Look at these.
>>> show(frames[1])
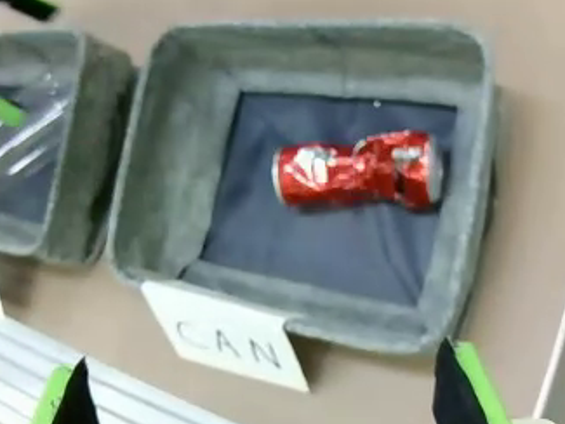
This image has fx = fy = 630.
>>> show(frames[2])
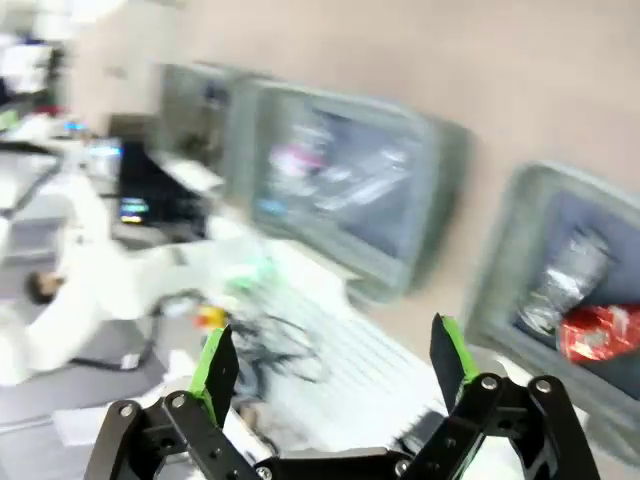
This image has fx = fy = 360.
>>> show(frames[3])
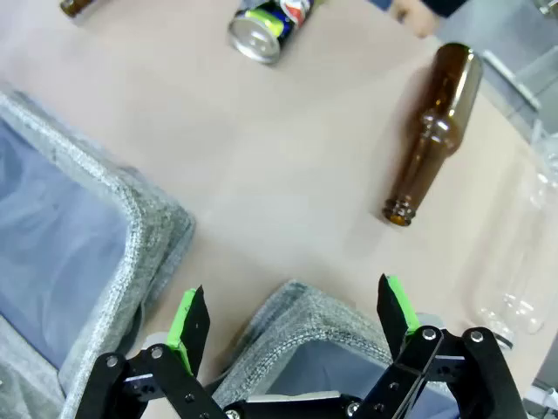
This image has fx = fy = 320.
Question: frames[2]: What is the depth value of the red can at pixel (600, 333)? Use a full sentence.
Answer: The red can at pixel (600, 333) lies at roughly 279 mm from the camera.

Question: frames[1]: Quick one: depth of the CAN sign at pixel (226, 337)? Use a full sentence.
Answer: From where the picture was taken, the CAN sign at pixel (226, 337) is about 474 mm away.

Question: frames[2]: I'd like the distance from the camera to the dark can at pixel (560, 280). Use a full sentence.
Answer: From the look of it, the dark can at pixel (560, 280) is 338 mm from the camera.

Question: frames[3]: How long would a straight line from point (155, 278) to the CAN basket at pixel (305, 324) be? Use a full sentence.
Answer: Going straight from point (155, 278) to the CAN basket at pixel (305, 324) covers 131 mm.

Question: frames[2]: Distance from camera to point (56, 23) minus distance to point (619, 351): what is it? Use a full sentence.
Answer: The depth of point (56, 23) minus the depth of point (619, 351) comes out to 2844 mm.

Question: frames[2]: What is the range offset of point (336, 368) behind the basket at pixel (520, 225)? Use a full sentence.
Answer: Relative to the camera, point (336, 368) is deeper than the basket at pixel (520, 225) by 443 mm.

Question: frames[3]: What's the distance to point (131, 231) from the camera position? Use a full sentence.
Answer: From where the picture was taken, point (131, 231) is about 134 mm away.

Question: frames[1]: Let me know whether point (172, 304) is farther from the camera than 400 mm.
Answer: Yes.

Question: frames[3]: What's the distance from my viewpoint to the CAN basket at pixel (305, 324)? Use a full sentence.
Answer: The CAN basket at pixel (305, 324) lies at roughly 154 mm from the camera.

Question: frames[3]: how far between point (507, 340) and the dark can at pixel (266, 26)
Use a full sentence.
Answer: The dark can at pixel (266, 26) lies at a distance from point (507, 340) of about 393 mm.

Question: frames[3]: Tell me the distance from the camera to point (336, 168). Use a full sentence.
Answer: Point (336, 168) lies at roughly 263 mm from the camera.

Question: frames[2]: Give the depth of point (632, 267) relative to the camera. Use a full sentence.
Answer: The picture puts point (632, 267) at a depth of 279 mm.

